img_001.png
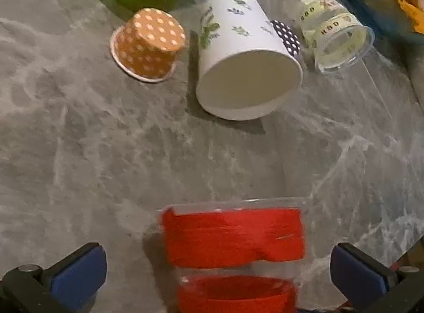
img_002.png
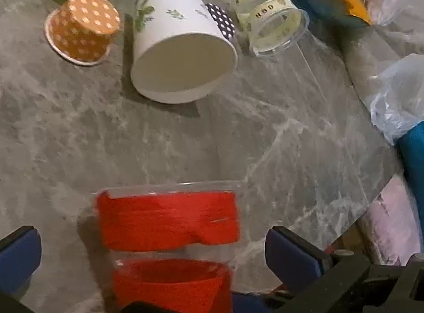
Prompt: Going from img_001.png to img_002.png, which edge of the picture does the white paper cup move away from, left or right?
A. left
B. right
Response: B. right

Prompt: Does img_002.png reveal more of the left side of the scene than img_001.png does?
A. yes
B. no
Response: B. no

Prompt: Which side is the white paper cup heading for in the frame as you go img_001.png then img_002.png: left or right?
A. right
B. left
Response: B. left

